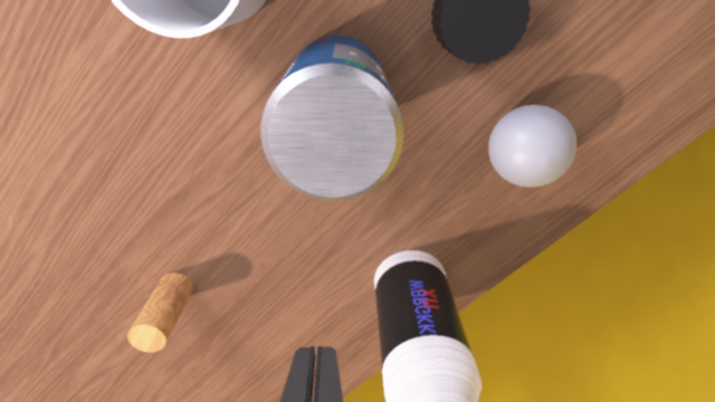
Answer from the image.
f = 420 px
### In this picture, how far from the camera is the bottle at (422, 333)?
28.0 centimeters

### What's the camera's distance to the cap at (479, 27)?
25.5 centimeters

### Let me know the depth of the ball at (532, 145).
26.8 centimeters

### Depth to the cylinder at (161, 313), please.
32.9 centimeters

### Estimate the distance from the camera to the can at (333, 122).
18.7 centimeters

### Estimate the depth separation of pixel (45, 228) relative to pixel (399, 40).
6.1 centimeters

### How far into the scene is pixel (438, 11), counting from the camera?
26.0 centimeters

